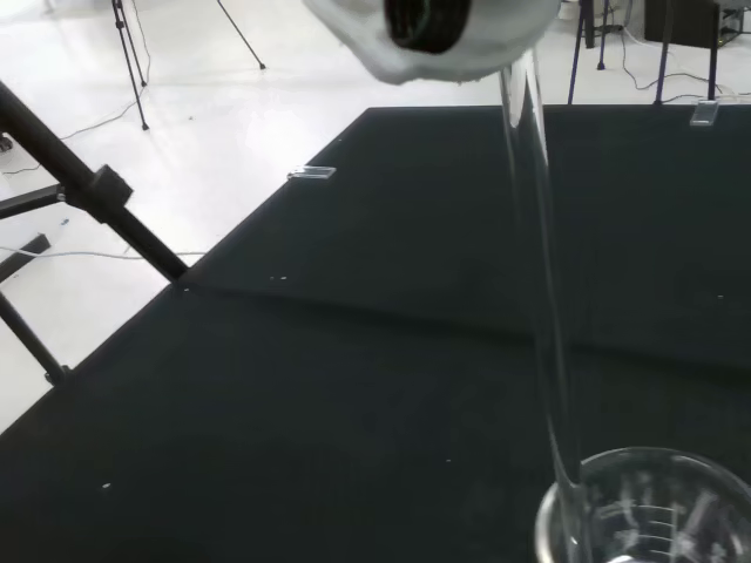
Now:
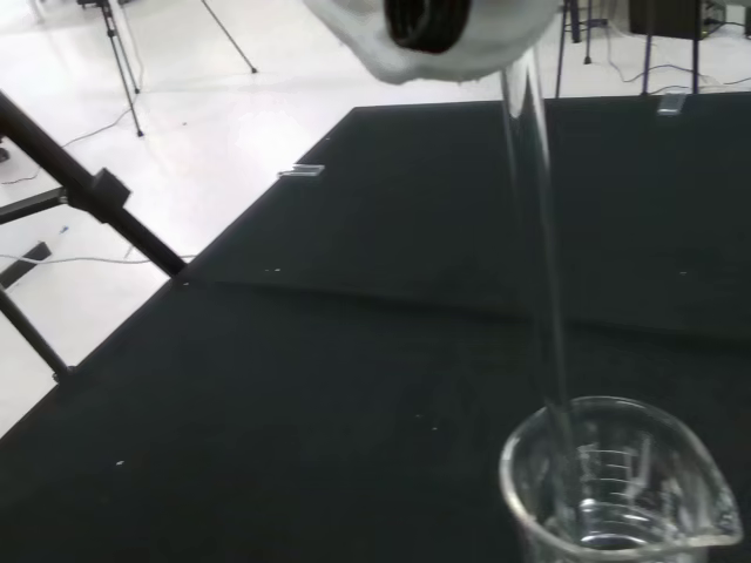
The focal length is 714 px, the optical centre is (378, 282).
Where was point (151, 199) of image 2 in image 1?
[154, 196]
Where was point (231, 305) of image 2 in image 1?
[233, 314]
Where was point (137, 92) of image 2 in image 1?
[144, 84]
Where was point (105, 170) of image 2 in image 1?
[106, 167]
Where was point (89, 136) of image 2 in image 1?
[93, 128]
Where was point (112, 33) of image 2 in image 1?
[120, 24]
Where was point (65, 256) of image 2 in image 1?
[64, 249]
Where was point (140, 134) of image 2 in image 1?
[145, 127]
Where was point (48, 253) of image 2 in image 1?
[47, 246]
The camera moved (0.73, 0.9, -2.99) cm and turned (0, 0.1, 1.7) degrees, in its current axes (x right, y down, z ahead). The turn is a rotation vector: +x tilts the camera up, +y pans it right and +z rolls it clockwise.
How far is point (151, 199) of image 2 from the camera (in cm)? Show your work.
Match in image 1: (154, 196)
Lens distortion: small
With the camera's turn undone = (154, 196) rotated by (0, -0.1, -1.7) degrees = (150, 203)
Parallax in y = 203 - 199 = 4 px, too small to triangulate
Estimated depth ~ 246.5 cm
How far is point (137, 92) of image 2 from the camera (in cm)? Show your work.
Match in image 1: (144, 84)
Lens distortion: small
With the camera's turn undone = (144, 84) rotated by (0, -0.1, -1.7) degrees = (137, 91)
Parallax in y = 91 - 92 = -1 px, too small to triangulate
Estimated depth ~ 345.1 cm
